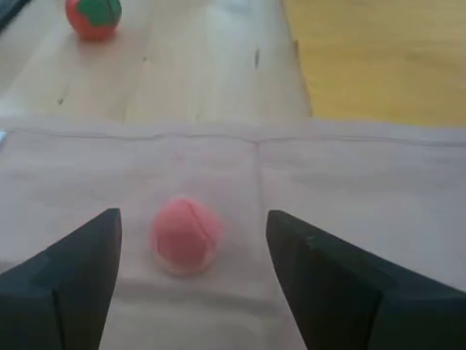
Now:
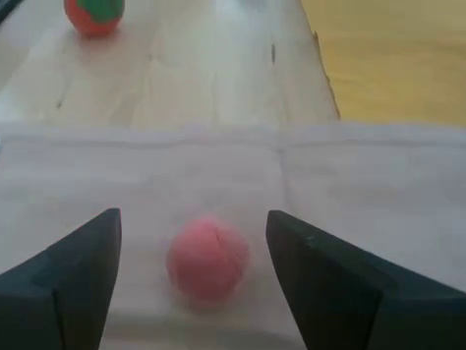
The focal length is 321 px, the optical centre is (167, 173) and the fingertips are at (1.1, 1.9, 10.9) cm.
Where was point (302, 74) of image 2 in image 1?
[281, 77]
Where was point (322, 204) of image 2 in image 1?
[290, 191]
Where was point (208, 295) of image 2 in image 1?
[186, 262]
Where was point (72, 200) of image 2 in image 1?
[69, 185]
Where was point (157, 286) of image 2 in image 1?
[142, 255]
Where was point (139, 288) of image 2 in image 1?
[126, 258]
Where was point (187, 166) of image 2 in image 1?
[172, 156]
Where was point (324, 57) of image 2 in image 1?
[303, 62]
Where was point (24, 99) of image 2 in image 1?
[28, 96]
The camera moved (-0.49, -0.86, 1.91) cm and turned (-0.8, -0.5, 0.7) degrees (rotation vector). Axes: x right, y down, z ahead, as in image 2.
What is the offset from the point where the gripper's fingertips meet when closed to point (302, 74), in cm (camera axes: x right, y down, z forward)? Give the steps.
Match in image 1: (281, 77)
Lens distortion: small
Corrected for the turn = (281, 77) rotated by (0.8, 0.5, -0.7) degrees = (283, 70)
Shift in x = 283 - 302 = -19 px
Pixels from centre = 283 - 167 = 116 px
Depth = (focal length * move right - pixels from centre * move ahead) / shift = (321 * (-0.49) - 116 * 1.91) / (-19) = (-157.29 - 221.56) / (-19) = -378.85 / (-19) = 19.9 cm
Right of the camera = (x - centre x) * depth / focal length = (302 - 167) * 19.9 / 321 = 8.4 cm
Down from the camera = (y - centre y) * depth / focal length = (74 - 173) * 19.9 / 321 = -6.1 cm
Offset = (right, down, depth) - fingertips = (8.4, -6.1, 19.9) - (1.1, 1.9, 10.9) = (7.3, -8.0, 9.0) cm
Between the fingers? no
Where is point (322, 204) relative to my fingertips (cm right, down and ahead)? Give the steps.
Match in image 1: (290, 191)
Lens distortion: small
Corrected for the turn = (290, 191) rotated by (0.8, 0.5, -0.7) degrees = (293, 185)
Shift in x = 293 - 322 = -29 px
Pixels from centre = 293 - 167 = 126 px
Depth = (focal length * move right - pixels from centre * move ahead) / shift = (321 * (-0.49) - 126 * 1.91) / (-29) = (-157.29 - 240.66) / (-29) = -397.95 / (-29) = 13.7 cm
Right of the camera = (x - centre x) * depth / focal length = (322 - 167) * 13.7 / 321 = 6.6 cm
Down from the camera = (y - centre y) * depth / focal length = (204 - 173) * 13.7 / 321 = 1.3 cm
Offset = (right, down, depth) - fingertips = (6.6, 1.3, 13.7) - (1.1, 1.9, 10.9) = (5.5, -0.6, 2.8) cm
Between the fingers? no
